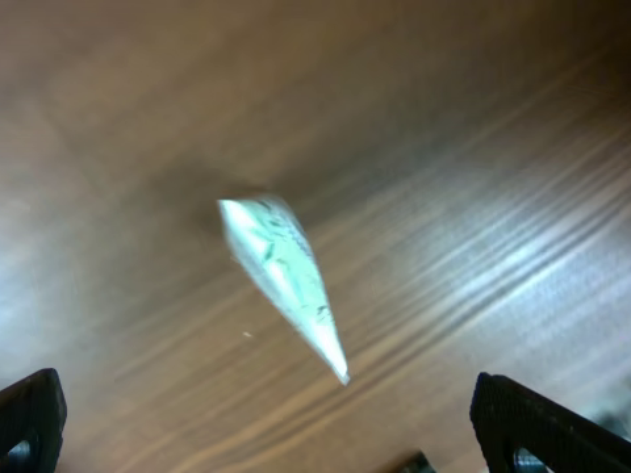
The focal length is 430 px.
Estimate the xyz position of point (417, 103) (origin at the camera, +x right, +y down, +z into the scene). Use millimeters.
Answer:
(84, -112, 365)

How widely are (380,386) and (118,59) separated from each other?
358 millimetres

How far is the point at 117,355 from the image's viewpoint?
35.2 centimetres

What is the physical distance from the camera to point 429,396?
1.344 feet

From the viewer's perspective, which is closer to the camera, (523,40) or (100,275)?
(100,275)

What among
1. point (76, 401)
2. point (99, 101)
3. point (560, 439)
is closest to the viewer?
point (560, 439)

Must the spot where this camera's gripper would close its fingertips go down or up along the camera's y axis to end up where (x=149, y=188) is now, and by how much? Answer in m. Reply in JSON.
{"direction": "up", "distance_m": 0.074}

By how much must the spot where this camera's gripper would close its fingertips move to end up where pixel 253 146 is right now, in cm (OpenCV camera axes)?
(-4.3, -10.8, 25.2)

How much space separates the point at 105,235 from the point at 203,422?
0.186m

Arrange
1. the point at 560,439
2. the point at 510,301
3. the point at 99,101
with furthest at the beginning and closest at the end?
the point at 510,301
the point at 99,101
the point at 560,439

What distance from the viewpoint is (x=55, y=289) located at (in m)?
0.335

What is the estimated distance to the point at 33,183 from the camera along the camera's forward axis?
1.050 ft

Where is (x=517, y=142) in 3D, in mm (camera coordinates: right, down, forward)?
(174, -82, 385)

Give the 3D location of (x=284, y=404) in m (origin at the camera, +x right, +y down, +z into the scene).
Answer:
(-0.029, 0.152, 0.385)

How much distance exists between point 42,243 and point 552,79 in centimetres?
45.1

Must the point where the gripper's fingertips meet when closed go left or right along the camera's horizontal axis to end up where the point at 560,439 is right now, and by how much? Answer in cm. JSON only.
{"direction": "right", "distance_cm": 4.8}

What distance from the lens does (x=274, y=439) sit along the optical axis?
15.33 inches

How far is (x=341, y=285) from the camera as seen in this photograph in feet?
1.238

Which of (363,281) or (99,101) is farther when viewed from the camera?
(363,281)

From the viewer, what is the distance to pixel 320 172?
35.9cm

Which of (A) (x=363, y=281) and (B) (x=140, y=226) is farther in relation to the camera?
(A) (x=363, y=281)

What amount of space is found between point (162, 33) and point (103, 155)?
10.7 cm

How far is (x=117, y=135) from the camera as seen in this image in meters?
0.326

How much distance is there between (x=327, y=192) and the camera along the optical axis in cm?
36.3

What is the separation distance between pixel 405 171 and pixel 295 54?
133 mm

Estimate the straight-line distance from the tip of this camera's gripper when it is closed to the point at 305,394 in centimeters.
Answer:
31.3

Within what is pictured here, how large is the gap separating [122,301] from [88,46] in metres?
0.205
